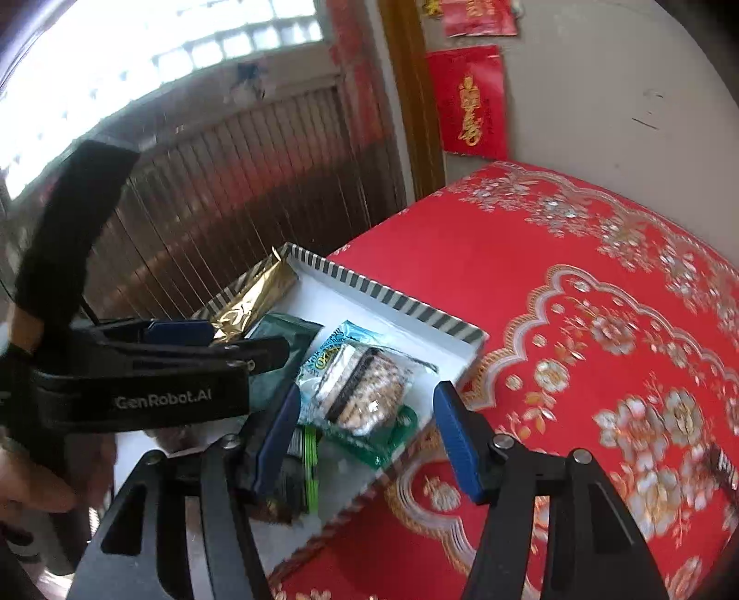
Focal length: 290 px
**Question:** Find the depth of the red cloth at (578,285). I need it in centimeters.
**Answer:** 21.8 cm.

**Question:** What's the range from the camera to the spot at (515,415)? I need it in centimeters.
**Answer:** 15.9 cm.

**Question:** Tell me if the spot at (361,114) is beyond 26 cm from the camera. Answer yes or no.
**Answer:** Yes.

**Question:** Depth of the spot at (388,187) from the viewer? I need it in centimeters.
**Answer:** 61.4 cm.

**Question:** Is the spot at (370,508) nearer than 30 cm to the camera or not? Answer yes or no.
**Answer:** Yes.

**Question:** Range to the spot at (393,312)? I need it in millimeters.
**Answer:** 219 mm.

